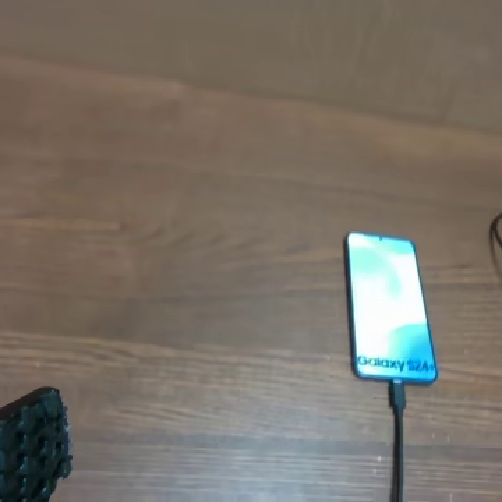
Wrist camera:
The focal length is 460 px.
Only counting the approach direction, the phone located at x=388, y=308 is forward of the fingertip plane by 29.1 cm.
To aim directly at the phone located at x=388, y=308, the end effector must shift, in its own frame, down.
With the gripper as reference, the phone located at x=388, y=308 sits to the right.
